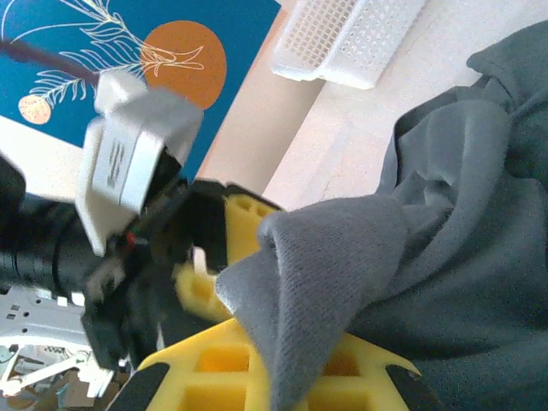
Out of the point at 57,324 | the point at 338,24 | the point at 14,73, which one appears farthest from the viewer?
the point at 338,24

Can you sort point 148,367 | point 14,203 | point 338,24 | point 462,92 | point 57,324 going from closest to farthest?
1. point 148,367
2. point 14,203
3. point 462,92
4. point 57,324
5. point 338,24

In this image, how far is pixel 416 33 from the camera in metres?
0.462

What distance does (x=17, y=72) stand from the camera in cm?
52.2

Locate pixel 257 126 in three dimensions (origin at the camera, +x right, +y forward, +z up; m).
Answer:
(-0.031, 0.704, 0.166)

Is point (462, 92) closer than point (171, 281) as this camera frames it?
No

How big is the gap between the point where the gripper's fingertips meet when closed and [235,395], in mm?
36

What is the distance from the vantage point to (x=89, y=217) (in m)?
0.152

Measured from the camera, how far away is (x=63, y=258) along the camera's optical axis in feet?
0.566

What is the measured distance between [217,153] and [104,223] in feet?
1.840

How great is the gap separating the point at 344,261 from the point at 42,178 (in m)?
0.666

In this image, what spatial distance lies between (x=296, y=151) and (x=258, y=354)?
59.2 centimetres

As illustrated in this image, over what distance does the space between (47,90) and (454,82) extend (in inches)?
23.48

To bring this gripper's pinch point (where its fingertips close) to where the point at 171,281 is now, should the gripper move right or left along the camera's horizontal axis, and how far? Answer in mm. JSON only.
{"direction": "left", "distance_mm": 44}

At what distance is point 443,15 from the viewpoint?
429 mm

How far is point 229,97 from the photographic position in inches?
26.29

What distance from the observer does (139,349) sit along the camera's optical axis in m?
0.156

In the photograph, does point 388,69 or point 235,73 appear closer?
point 388,69

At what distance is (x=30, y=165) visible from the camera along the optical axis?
22.61 inches

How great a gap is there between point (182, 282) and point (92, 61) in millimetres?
588

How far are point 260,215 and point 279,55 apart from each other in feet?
1.687

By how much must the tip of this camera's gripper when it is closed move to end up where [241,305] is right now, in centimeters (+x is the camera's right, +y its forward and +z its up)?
(-0.8, -2.0, 1.2)

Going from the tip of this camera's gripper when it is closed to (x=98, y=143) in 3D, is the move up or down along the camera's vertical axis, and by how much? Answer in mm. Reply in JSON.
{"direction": "up", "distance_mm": 59}

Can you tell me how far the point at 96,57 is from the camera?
0.578 metres

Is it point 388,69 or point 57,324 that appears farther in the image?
point 388,69

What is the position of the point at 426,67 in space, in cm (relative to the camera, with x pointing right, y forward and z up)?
(19.5, 42.1, 17.5)

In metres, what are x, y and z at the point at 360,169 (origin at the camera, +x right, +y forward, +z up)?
(0.120, 0.459, 0.048)
